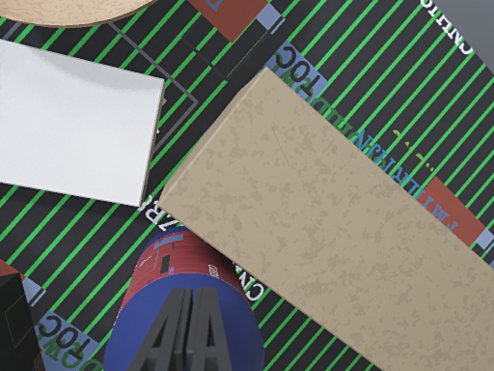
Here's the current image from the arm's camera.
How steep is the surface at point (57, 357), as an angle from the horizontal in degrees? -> 0°.
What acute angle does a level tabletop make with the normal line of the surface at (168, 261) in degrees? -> 0°.
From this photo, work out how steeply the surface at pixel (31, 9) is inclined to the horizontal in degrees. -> 51°.
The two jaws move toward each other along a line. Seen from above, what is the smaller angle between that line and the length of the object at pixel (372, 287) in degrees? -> 39°.
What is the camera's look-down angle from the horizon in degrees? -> 78°.
